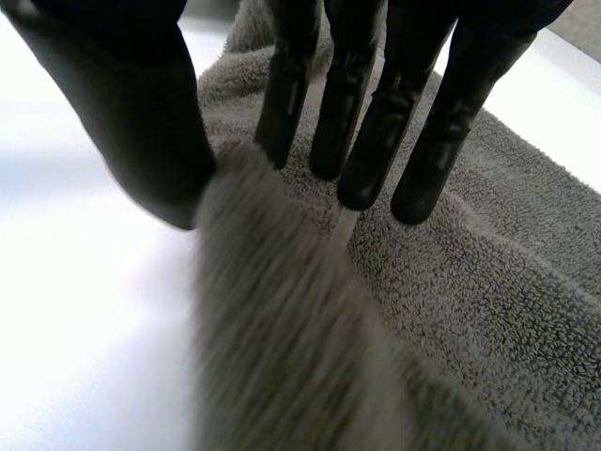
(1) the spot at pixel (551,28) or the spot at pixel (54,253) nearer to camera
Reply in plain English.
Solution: The spot at pixel (54,253) is the nearer one.
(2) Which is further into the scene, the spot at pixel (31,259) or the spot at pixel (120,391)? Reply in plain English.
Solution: It's the spot at pixel (31,259).
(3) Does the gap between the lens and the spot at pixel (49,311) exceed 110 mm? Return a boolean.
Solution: True
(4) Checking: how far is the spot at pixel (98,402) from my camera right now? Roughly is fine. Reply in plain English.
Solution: 133 mm.
